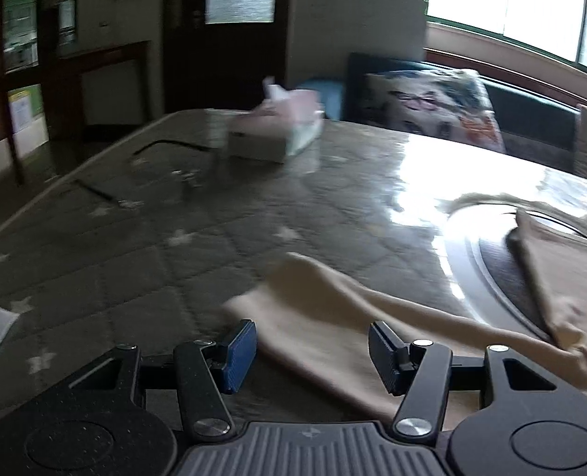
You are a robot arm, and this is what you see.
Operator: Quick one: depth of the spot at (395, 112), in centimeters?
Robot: 140.7
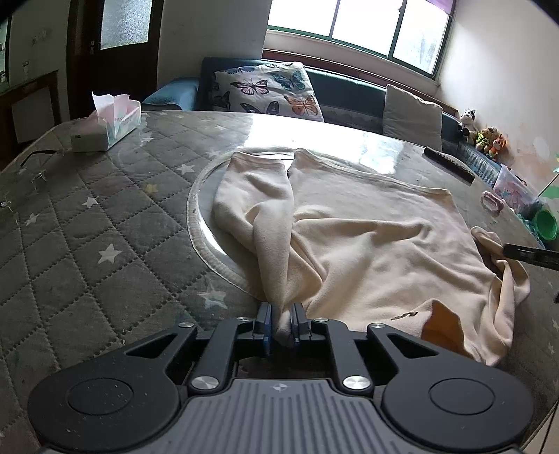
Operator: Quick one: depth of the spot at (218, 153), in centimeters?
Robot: 36.3
